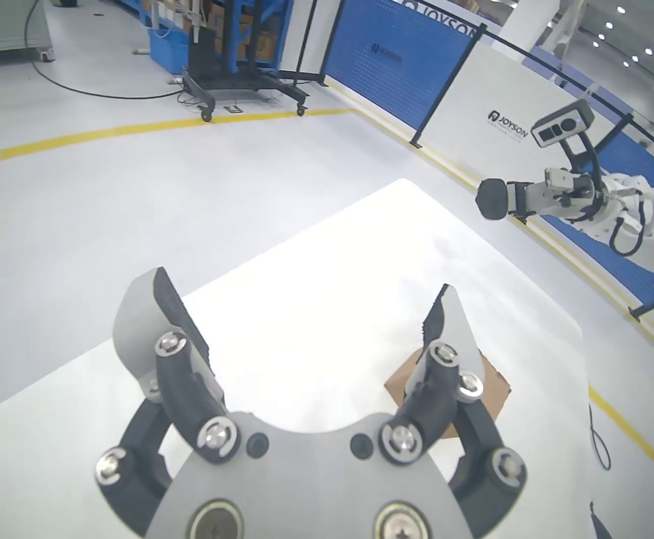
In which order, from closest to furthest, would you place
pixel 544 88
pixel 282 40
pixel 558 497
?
1. pixel 558 497
2. pixel 544 88
3. pixel 282 40

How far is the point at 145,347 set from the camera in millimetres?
78

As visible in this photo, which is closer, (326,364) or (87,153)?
(326,364)

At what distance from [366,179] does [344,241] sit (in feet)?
5.49

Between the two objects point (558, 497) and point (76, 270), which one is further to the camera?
point (76, 270)

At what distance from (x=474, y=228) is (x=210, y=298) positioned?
2405 millimetres

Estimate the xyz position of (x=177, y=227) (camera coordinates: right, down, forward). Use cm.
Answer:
(-59.9, -20.6, 106.8)

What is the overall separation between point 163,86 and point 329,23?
7.171ft

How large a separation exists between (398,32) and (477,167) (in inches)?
64.94

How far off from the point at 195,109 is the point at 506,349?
2.24m

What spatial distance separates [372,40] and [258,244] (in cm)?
301.3

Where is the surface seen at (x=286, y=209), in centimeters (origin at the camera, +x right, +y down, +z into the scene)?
(-14.7, -36.3, 138.1)

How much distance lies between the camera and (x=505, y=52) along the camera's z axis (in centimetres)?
205.8

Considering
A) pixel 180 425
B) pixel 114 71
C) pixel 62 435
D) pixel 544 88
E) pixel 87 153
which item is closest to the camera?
pixel 180 425

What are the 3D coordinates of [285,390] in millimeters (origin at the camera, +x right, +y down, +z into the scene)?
(-28, 121, 250)

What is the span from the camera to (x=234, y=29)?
5.837 feet

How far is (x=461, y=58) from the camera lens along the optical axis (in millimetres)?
2182

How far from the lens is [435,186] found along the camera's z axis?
7.593 feet

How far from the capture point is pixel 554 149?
2.07 m

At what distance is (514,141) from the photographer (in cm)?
223.8

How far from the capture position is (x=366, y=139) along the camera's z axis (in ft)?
8.01

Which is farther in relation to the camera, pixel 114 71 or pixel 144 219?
pixel 114 71

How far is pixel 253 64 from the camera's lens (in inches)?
81.83
